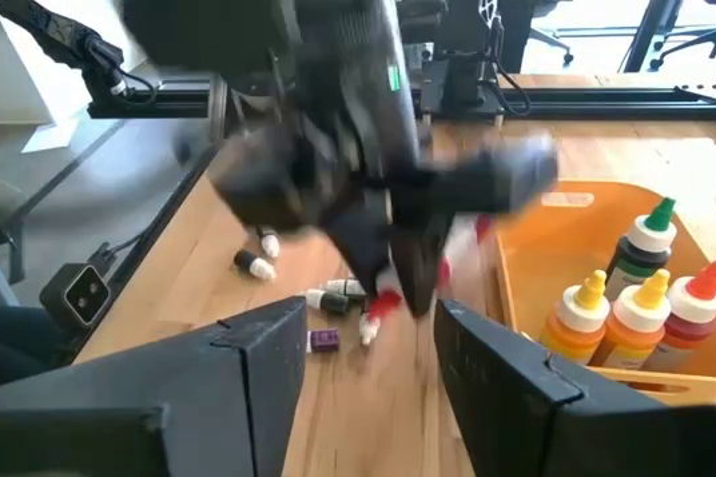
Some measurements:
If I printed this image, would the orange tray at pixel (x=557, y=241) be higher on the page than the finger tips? yes
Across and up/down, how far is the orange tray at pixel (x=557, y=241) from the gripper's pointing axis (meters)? right 0.212 m, then down 0.099 m
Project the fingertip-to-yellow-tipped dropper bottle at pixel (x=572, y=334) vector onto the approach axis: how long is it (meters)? 0.140 m
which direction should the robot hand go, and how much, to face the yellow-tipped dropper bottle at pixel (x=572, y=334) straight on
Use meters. right 0.139 m, then down 0.097 m
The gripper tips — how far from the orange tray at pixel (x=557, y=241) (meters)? 0.391 m
